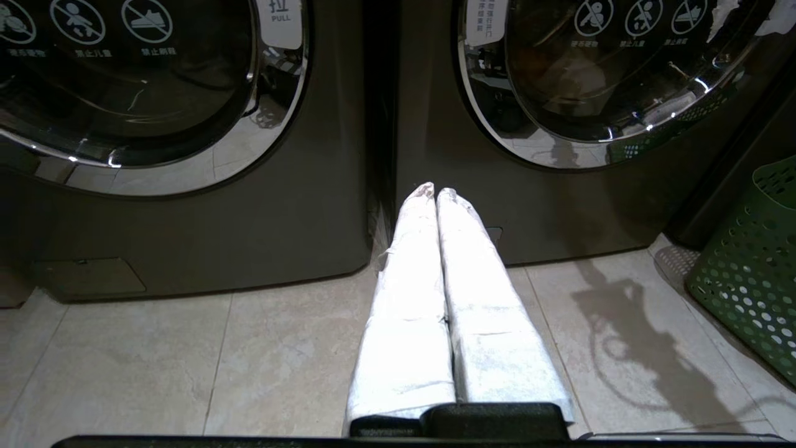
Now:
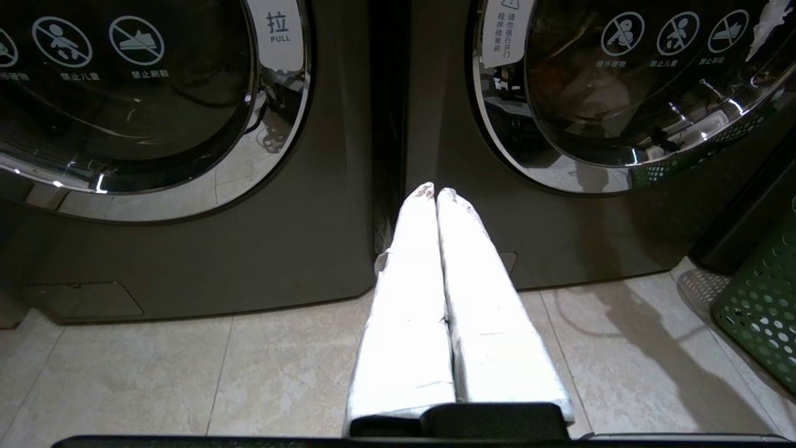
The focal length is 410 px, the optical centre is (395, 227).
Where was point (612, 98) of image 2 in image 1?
[588, 78]
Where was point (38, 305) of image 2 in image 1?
[43, 283]
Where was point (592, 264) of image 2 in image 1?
[574, 239]
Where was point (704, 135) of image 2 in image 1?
[673, 114]
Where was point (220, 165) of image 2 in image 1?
[223, 140]
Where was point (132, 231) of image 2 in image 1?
[137, 206]
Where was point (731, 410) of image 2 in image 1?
[701, 370]
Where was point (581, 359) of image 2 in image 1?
[564, 328]
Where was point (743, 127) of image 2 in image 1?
[709, 108]
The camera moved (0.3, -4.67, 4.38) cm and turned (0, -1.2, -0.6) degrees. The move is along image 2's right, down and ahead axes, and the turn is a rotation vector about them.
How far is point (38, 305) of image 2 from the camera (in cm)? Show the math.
In image 1: (43, 283)
Lens distortion: small
Corrected for the turn = (43, 283) rotated by (0, 1.2, 0.6) degrees = (57, 278)
Parallax in y = 278 - 305 = -27 px
Pixels from centre = 278 - 227 = 51 px
Depth = (focal length * move down - pixels from centre * move ahead) / parallax = (410 * (-4.67) - 51 * 4.38) / (-27) = (-1914.7 - 223.38) / (-27) = -2138.08 / (-27) = 79.2 cm
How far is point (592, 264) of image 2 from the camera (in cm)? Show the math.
In image 1: (574, 239)
Lens distortion: small
Corrected for the turn = (574, 239) rotated by (0, 1.2, 0.6) degrees = (584, 241)
Parallax in y = 241 - 264 = -23 px
Pixels from centre = 241 - 227 = 14 px
Depth = (focal length * move down - pixels from centre * move ahead) / parallax = (410 * (-4.67) - 14 * 4.38) / (-23) = (-1914.7 - 61.32) / (-23) = -1976.02 / (-23) = 85.9 cm
